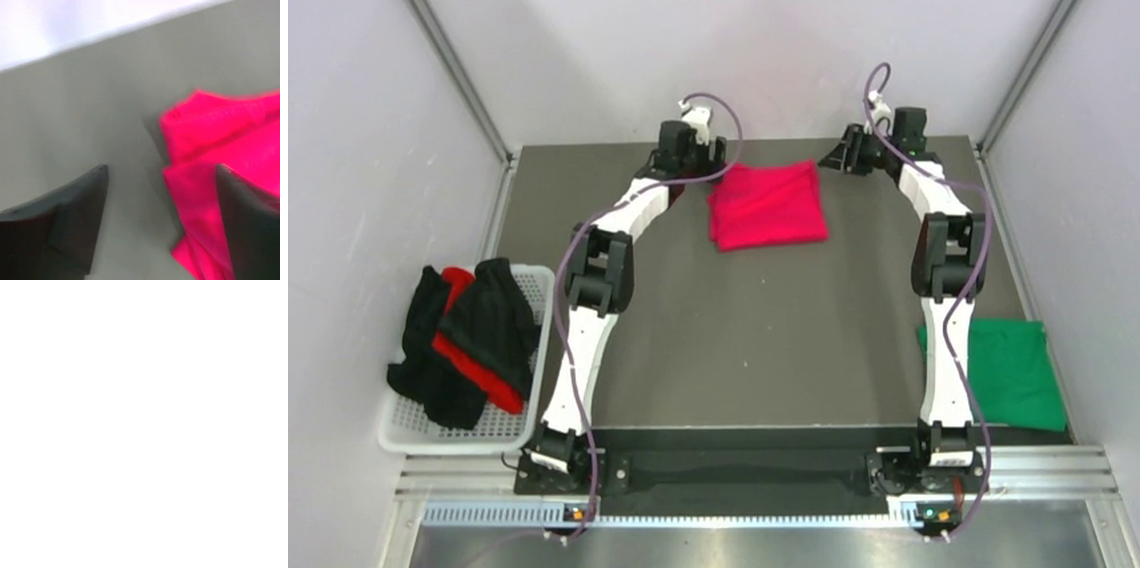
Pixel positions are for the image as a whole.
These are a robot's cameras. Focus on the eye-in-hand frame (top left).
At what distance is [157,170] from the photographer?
0.18m

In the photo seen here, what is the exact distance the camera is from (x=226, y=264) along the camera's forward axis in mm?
146

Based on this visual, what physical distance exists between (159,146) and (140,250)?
78 millimetres

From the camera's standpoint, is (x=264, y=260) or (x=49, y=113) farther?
(x=49, y=113)

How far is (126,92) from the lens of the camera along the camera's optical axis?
0.19 metres

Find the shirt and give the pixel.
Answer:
(261, 151)

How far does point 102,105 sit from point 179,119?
6.4cm

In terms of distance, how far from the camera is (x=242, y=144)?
157 millimetres

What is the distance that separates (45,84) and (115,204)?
4.44 inches

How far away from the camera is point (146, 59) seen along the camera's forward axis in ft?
0.65

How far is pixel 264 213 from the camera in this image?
73 millimetres

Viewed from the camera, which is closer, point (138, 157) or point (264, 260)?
point (264, 260)

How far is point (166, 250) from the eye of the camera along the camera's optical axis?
16.5 centimetres

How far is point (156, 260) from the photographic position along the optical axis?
0.538 ft

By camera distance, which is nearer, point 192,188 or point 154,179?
point 192,188

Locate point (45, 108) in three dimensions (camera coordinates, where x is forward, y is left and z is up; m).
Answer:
(0.187, 0.075, 0.025)

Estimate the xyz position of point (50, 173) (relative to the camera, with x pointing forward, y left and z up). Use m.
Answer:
(0.177, 0.067, -0.025)

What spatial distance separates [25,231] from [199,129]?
130 millimetres
